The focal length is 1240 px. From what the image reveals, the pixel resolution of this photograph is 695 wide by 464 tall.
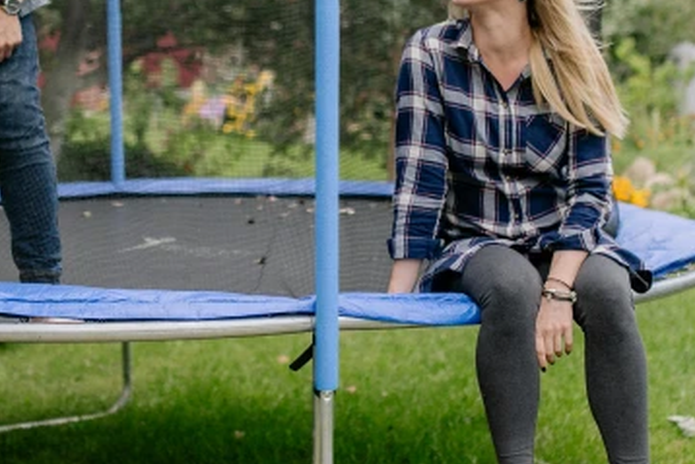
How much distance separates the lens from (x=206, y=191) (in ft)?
9.33

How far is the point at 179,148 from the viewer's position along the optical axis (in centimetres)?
279

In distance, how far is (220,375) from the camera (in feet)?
10.6

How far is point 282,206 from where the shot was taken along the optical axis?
2.71 metres

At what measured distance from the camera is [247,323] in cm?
146

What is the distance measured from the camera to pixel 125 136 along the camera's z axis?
9.39 ft

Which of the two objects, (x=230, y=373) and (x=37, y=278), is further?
(x=230, y=373)

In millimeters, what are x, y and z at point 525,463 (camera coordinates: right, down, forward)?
(214, 279, 1552)

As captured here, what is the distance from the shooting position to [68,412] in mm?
2921

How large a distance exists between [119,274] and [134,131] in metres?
0.92

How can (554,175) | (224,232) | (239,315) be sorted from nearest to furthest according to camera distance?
(239,315)
(554,175)
(224,232)

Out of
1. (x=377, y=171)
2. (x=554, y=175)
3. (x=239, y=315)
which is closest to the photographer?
(x=239, y=315)

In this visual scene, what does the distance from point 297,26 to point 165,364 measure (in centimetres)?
117

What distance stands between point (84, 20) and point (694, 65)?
6.59m

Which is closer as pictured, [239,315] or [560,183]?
[239,315]

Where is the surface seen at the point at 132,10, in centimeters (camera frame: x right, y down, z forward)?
(-49, -51, 281)

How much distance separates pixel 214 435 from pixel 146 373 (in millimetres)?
663

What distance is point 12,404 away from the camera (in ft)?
9.80

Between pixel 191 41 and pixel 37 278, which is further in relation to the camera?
pixel 191 41

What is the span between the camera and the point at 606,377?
5.25 feet

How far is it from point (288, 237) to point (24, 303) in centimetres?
95

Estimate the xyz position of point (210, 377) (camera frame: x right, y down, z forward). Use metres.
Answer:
(-0.35, 0.37, 3.20)

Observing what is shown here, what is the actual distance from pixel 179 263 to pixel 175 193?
2.40 feet
